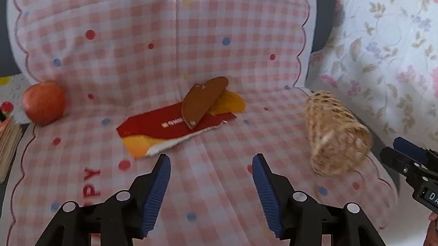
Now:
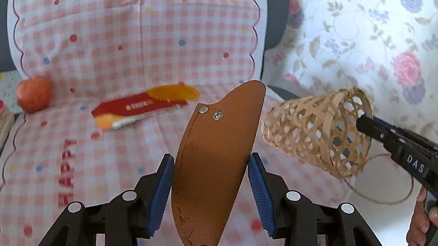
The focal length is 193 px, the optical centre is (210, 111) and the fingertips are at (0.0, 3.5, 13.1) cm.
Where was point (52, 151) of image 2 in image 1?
[69, 182]
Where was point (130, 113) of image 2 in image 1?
[168, 134]
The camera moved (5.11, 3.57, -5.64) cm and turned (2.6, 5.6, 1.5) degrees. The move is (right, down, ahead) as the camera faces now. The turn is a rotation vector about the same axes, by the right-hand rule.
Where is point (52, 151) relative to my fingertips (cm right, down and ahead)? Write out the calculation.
In image 1: (69, 182)
Lens distortion: too large to triangulate
Depth by eye: about 20.1 cm
Right of the camera: about -22.4 cm
Down from the camera: about 5.7 cm
From the fingertips = (right, down, depth) - fingertips = (-22.4, 5.7, 20.1) - (0.0, 3.5, 13.1) = (-22.4, 2.2, 7.0) cm
Between the fingers? no
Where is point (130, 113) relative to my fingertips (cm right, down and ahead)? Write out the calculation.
In image 1: (168, 134)
Lens distortion: small
Corrected for the turn = (168, 134) rotated by (-2.6, -5.6, -1.5) degrees = (148, 145)
Shift in y = 145 - 113 = 32 px
Pixels from centre = 145 - 111 = 34 px
Depth = (focal length * move down - pixels from centre * move ahead) / shift = (193 * 3.57 - 34 * (-5.64)) / 32 = (689.01 - (-191.76)) / 32 = 880.77 / 32 = 27.5 cm
Right of the camera: about -12.1 cm
Down from the camera: about 0.4 cm
From the fingertips = (right, down, depth) - fingertips = (-12.1, 0.4, 27.5) - (0.0, 3.5, 13.1) = (-12.1, -3.1, 14.4) cm
Between the fingers? no
